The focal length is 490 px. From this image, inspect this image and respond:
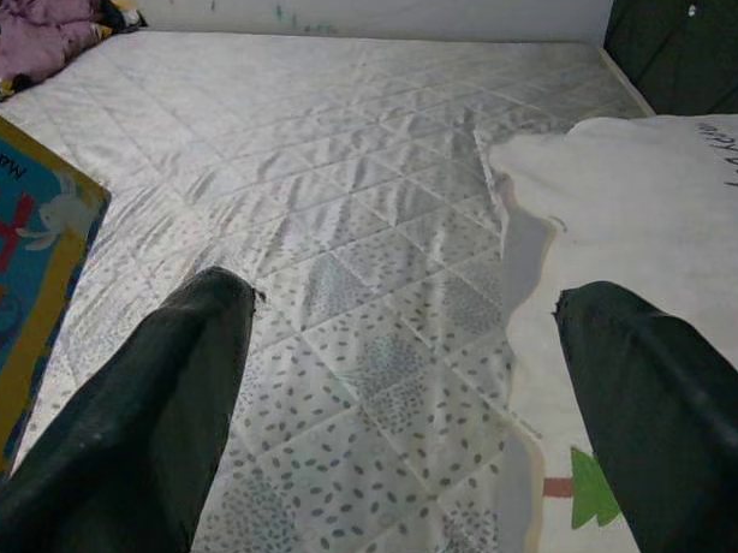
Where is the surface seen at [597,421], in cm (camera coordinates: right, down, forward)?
(4.1, 2.6, 8.8)

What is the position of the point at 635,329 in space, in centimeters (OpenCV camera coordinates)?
(4.2, 0.8, 7.7)

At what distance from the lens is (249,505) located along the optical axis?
1.166 ft

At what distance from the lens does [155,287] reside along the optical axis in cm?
53.9

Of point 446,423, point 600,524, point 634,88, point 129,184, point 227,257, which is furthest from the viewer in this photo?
point 634,88

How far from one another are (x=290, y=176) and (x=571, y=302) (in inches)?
26.36

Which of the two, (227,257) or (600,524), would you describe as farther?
(227,257)

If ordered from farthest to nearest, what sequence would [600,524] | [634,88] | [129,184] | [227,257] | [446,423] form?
[634,88], [129,184], [227,257], [446,423], [600,524]

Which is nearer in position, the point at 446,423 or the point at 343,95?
the point at 446,423

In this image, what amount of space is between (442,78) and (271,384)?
33.11 inches

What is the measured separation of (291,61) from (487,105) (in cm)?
49.2

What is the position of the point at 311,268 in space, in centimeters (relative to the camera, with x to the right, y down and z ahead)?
(-6.6, -0.9, 56.3)

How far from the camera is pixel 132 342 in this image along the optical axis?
6.9cm

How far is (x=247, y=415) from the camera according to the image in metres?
0.413

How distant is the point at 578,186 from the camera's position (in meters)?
0.445

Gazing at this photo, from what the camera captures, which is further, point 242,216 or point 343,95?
point 343,95

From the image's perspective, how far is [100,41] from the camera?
1.280 m

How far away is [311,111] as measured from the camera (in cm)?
92.1

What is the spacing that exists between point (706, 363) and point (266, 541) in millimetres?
340

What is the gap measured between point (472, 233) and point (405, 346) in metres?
0.212

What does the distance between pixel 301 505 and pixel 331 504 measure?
2.2 cm

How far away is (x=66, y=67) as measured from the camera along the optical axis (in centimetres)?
114.3

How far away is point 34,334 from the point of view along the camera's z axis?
0.872 feet
